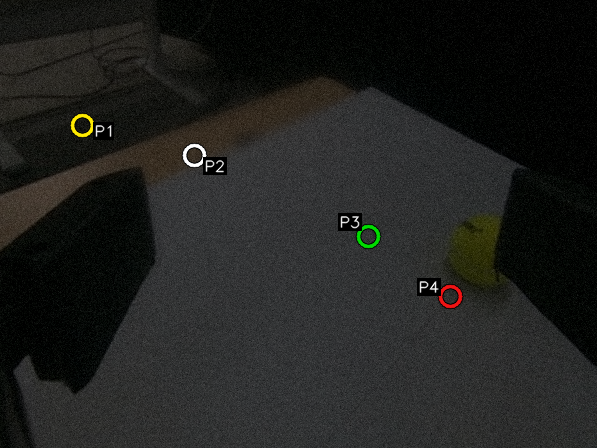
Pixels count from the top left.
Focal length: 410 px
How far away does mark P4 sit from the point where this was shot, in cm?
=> 38.7
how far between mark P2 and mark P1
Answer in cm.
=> 134.8
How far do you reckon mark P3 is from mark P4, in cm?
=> 10.0
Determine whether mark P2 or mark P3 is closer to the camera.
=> mark P3
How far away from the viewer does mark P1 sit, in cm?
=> 161.4
